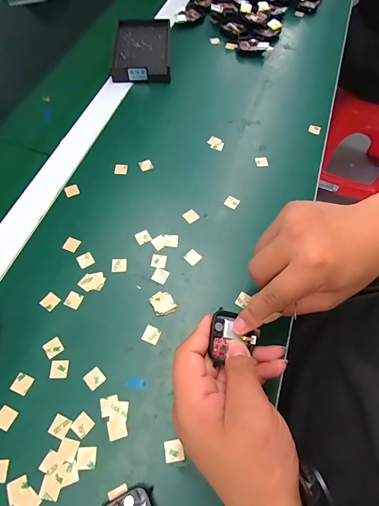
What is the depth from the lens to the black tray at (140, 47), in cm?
51.0
